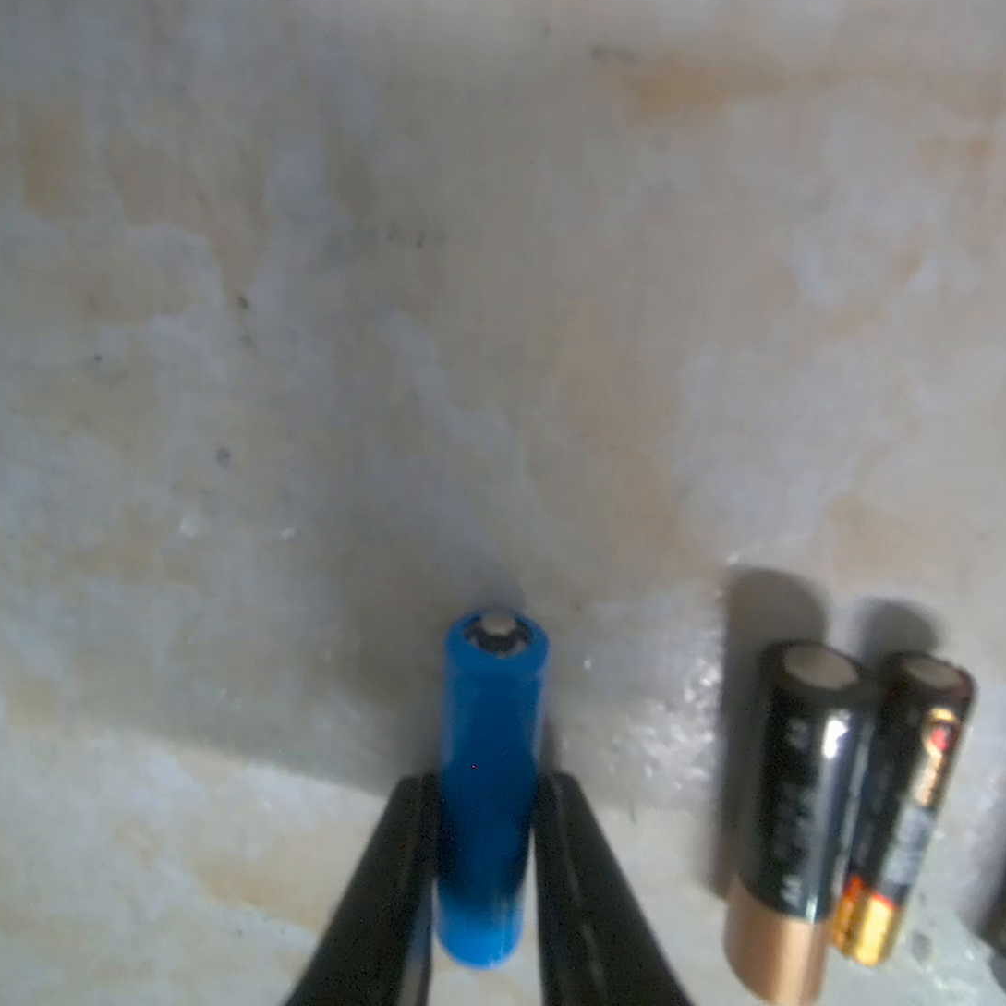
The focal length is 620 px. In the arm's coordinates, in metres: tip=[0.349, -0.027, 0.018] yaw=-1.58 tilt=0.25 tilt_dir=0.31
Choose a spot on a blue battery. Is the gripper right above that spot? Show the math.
Blue battery: at (491, 759)
Going straight down, the gripper lands at: (502, 803)
Offset right in the picture: about 0.000 m
Offset up in the picture: about 0.016 m
Picture right, in the arm's axes = (cos(yaw), sin(yaw)) = (cos(-1.58), sin(-1.58)) = (-0.009, -1.000)
Picture up, in the arm's axes = (-sin(yaw), cos(yaw)) = (1.000, -0.009)
Move = offset right * picture right + offset up * picture up = 0.000 * (-0.009, -1.000) + 0.016 * (1.000, -0.009) = (0.016, 0.000) m
New position = tip + move = (0.349, -0.027) + (0.016, 0.000) = (0.365, -0.027) m
Distance to move = sqrt(0.016^2 + 0.000^2) = 0.016 m
Lined up (within 0.02 m)? 0.016 < 0.02, so yes
